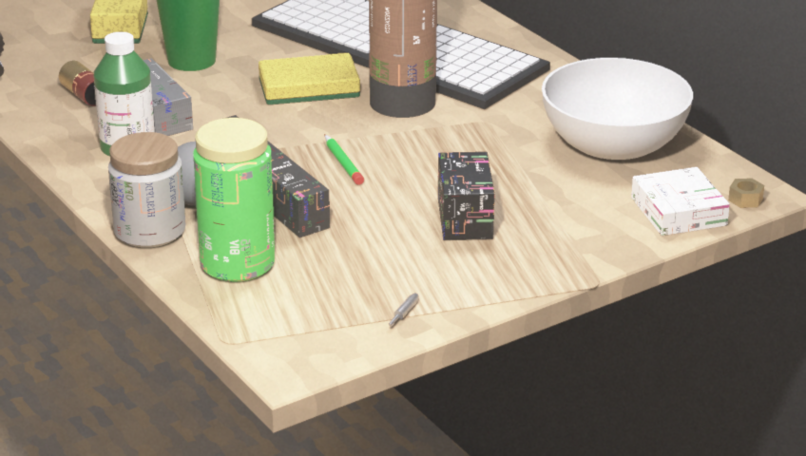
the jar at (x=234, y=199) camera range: 1.8 m
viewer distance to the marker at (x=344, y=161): 2.0 m
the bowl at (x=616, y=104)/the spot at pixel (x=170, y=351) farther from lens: the spot at pixel (x=170, y=351)
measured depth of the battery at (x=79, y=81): 2.2 m
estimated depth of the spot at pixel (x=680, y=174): 2.0 m
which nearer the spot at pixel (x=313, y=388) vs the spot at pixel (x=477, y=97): the spot at pixel (x=313, y=388)
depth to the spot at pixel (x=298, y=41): 2.3 m
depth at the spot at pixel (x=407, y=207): 2.0 m
